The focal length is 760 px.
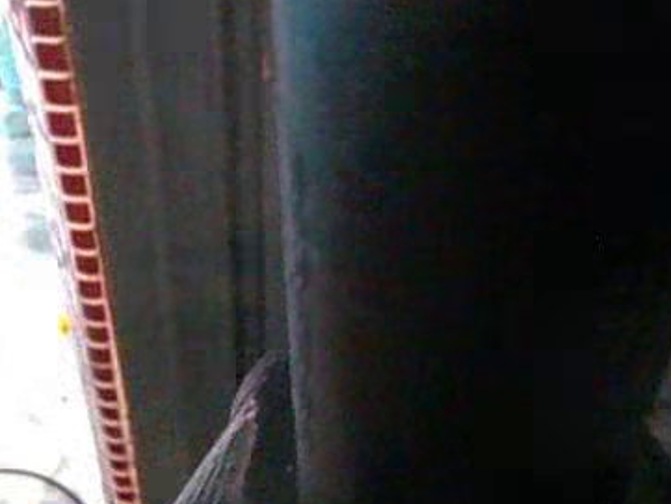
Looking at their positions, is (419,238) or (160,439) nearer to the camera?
(419,238)

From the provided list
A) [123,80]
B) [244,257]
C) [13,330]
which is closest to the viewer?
[123,80]

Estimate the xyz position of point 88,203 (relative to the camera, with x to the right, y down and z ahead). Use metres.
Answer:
(-0.144, -0.027, 0.448)

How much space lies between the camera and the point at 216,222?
0.472 meters

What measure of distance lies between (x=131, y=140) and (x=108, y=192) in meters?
0.035

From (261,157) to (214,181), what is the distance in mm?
31

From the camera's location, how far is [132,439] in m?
0.554

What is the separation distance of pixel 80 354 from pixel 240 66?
0.786ft

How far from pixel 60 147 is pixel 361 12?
401 mm

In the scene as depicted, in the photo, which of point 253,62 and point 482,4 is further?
point 253,62

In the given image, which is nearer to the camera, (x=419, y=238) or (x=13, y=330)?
(x=419, y=238)

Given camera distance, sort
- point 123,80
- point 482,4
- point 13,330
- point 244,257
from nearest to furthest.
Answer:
point 482,4, point 123,80, point 244,257, point 13,330

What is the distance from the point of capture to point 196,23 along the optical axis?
40.1 cm

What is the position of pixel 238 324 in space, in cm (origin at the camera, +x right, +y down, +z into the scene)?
(-6.7, 5.1, 52.7)

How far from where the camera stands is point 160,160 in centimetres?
43.6

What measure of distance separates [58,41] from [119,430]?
0.949 ft

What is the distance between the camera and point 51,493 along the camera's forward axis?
1.015m

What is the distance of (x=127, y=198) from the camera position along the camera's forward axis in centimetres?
44.2

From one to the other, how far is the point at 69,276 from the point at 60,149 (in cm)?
10.2

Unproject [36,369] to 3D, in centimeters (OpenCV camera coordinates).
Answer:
(-48.5, 19.1, 122.2)

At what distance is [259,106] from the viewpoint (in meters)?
0.438

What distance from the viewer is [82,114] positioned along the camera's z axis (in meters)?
0.406

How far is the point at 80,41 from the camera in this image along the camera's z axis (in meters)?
0.385
